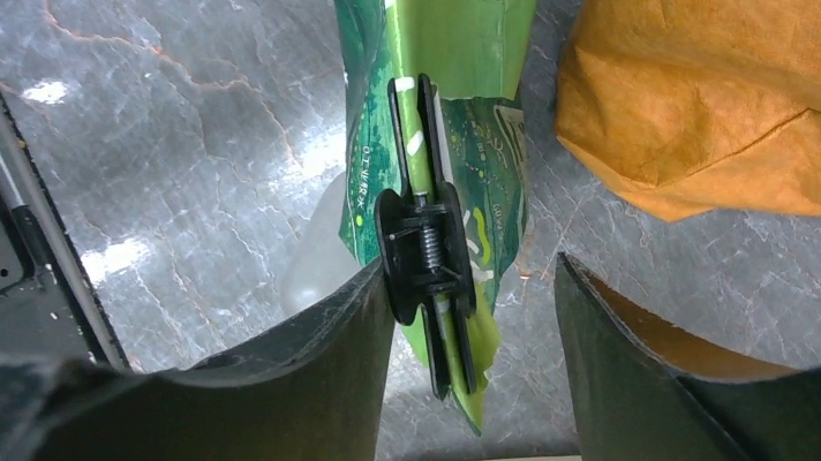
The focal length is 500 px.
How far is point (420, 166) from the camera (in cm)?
14.0
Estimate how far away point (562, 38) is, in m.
0.333
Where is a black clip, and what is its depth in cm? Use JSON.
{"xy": [417, 217], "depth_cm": 13.6}
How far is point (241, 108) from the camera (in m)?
0.350
